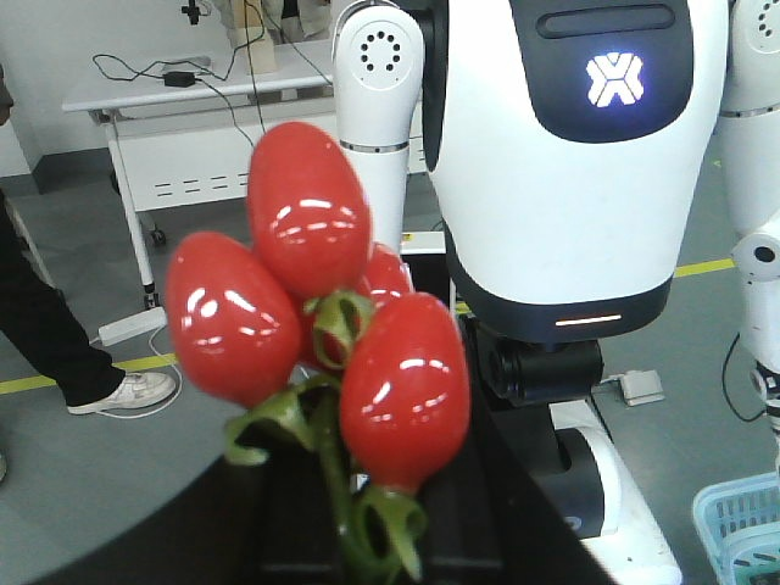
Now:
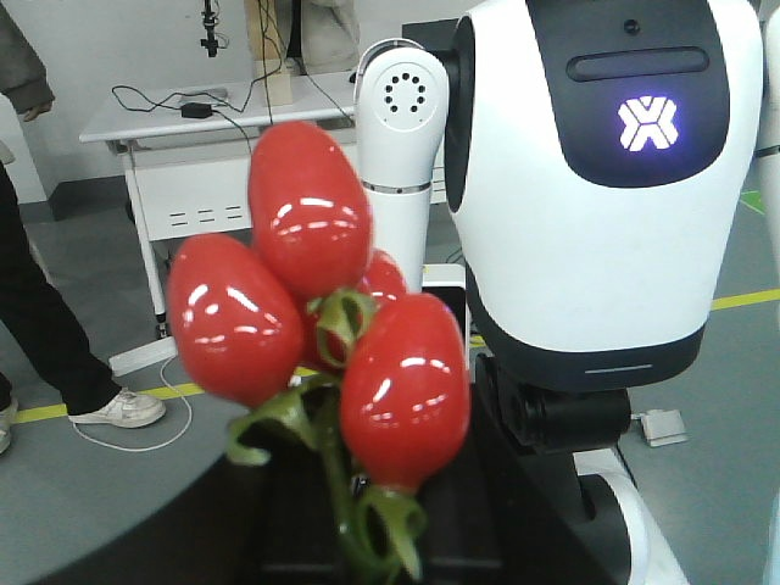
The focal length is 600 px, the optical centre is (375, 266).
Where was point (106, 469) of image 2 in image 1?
[98, 436]
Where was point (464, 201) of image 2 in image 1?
[441, 161]
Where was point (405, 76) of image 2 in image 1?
[380, 34]
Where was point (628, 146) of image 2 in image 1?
[595, 102]
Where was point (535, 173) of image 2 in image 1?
[507, 130]
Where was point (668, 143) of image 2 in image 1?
[634, 98]
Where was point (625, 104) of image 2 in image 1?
[593, 60]
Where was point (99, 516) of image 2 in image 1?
[92, 480]
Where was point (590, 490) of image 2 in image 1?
[566, 443]
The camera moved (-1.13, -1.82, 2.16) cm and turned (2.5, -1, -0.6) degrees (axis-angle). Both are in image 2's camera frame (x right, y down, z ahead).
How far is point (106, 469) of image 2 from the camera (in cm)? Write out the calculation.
Same point in image 1: (98, 436)
Lens distortion: small
Without the rotation = (98, 436) rotated by (-2.5, 1, 0.6) degrees = (105, 460)
Shift in y = 460 - 469 = -9 px, too small to triangulate
Depth ≈ 173.0 cm
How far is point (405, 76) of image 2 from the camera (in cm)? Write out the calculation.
Same point in image 1: (380, 34)
Lens distortion: small
Without the rotation = (380, 34) rotated by (-2.5, 1, 0.6) degrees = (393, 64)
Shift in x = 393 - 405 = -12 px
Pixels from centre = 393 - 375 = 18 px
Depth = (focal length × move right - pixels from centre × move ahead) / shift = (600 × (-1.13) - 18 × 2.16) / (-12) = (-678 - 38.88) / (-12) = -716.88 / (-12) = 59.7 cm
